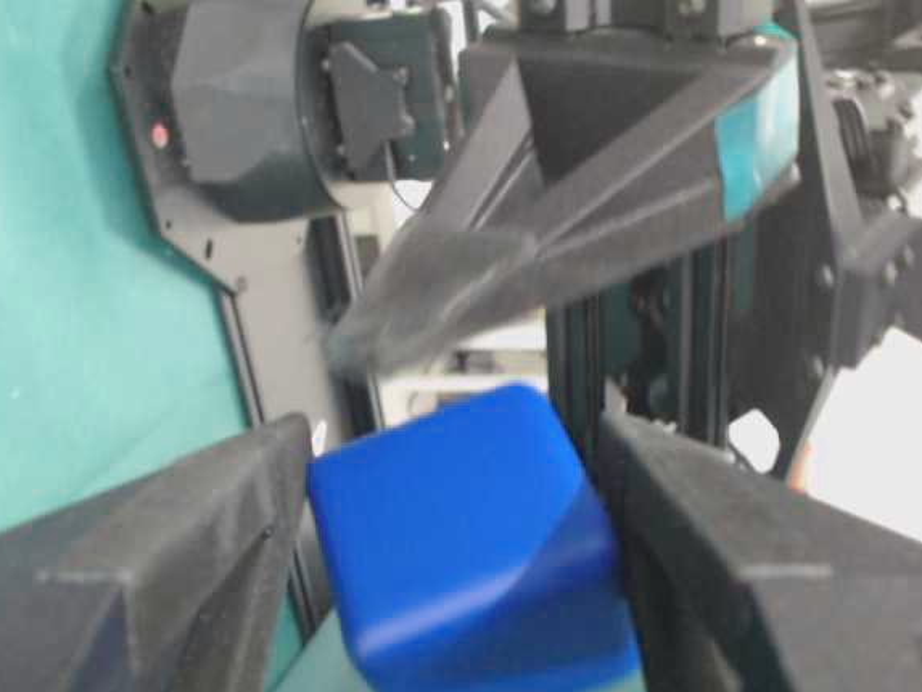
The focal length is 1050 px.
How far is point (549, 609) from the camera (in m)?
0.14
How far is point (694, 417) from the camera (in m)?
0.27
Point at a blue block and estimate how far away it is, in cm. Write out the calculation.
Pixel: (464, 523)
Opposite edges: (340, 617), (607, 517)
Size in pixels = sqrt((607 - 340)**2 + (617 - 517)**2) = 285 px
True size ~ 3.8 cm
Depth = focal length * true size / size in pixels = 1050 * 3.8 / 285 = 14.0 cm
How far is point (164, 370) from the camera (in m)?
0.56
